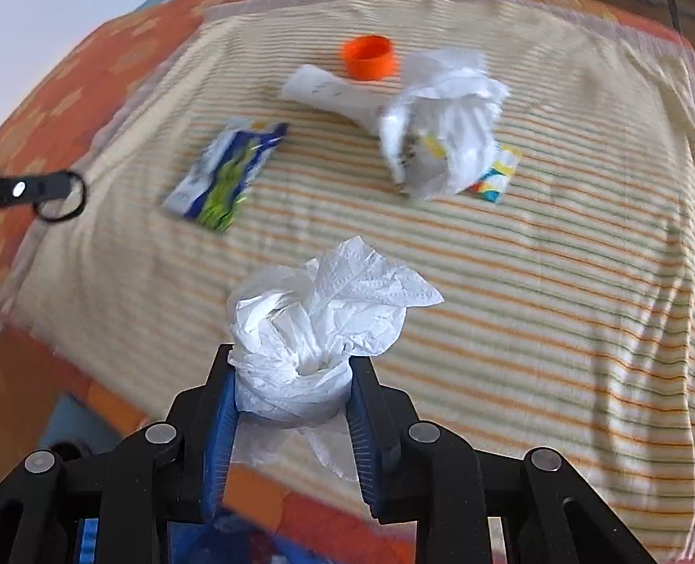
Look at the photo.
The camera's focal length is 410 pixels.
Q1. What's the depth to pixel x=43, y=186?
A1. Its depth is about 8in.

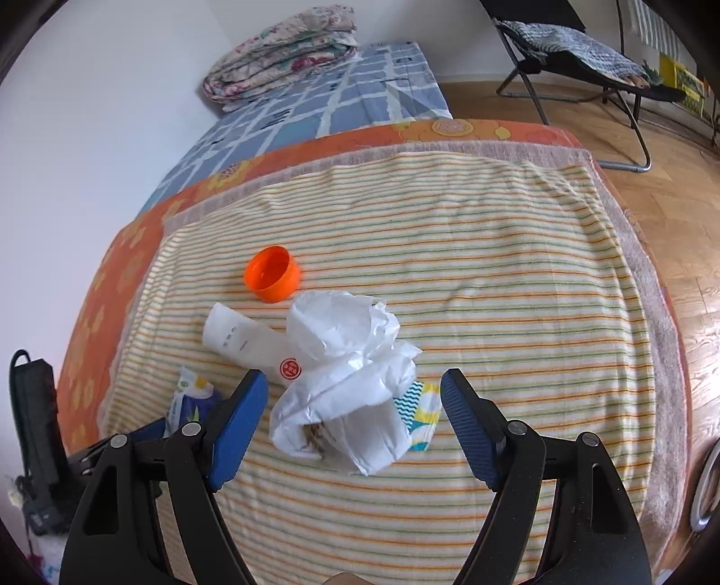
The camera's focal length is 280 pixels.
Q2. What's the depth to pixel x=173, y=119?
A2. Its depth is about 31in.

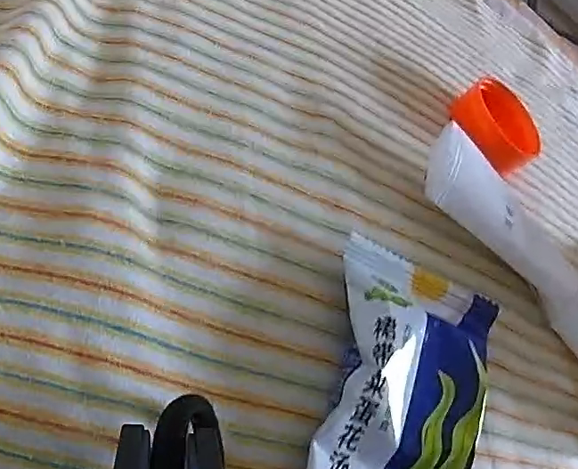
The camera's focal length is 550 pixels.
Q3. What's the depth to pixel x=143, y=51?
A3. Its depth is about 7in.

